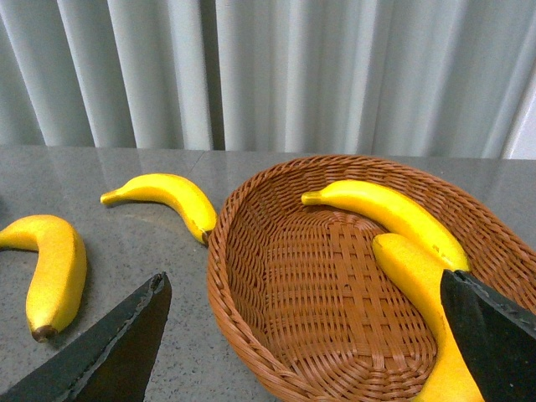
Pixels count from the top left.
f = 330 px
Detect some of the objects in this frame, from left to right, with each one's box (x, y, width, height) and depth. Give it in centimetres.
- yellow banana: [0, 215, 87, 128], 26.5 cm
- yellow banana: [100, 173, 117, 72], 37.0 cm
- brown wicker basket: [208, 156, 328, 246], 29.9 cm
- yellow banana: [302, 180, 168, 91], 35.7 cm

